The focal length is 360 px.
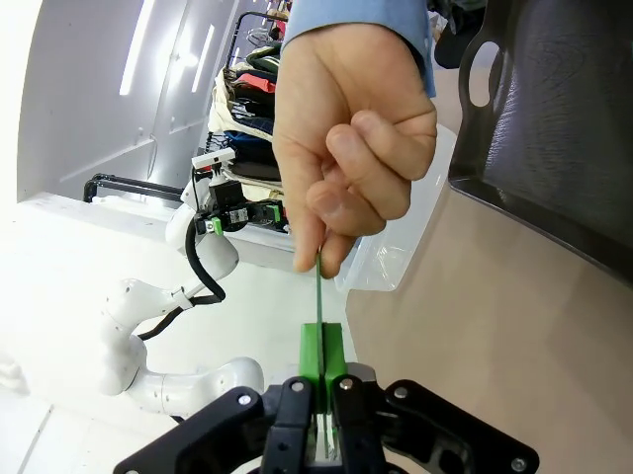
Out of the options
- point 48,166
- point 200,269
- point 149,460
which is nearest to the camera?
point 149,460

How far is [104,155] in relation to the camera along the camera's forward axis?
2631 mm

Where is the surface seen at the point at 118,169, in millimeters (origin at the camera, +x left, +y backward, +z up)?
(1891, -2981, 725)

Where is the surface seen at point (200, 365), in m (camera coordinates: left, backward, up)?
(0.727, -2.058, -0.751)

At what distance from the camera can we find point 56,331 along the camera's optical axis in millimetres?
1935

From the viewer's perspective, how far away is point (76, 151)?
2149mm

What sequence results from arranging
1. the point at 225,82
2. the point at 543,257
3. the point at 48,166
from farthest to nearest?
the point at 48,166
the point at 225,82
the point at 543,257

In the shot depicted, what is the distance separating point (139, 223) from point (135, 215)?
108mm

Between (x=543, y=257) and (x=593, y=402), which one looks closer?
(x=593, y=402)

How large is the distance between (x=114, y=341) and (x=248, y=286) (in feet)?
3.855

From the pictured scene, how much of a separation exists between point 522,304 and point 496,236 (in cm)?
9.8

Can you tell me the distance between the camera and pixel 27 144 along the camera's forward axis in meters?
1.516

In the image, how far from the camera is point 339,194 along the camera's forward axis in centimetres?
18.1

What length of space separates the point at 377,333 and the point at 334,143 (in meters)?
0.537

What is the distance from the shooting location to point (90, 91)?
2054 mm

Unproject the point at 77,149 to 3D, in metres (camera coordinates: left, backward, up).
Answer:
(1.770, -2.156, 0.710)

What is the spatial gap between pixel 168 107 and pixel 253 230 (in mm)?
2743

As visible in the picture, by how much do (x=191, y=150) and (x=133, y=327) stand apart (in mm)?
5287

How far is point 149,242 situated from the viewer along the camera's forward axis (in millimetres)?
1729

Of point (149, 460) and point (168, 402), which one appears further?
point (168, 402)

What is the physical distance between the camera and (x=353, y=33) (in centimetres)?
16.7

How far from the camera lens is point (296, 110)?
0.626ft

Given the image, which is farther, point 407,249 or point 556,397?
point 407,249
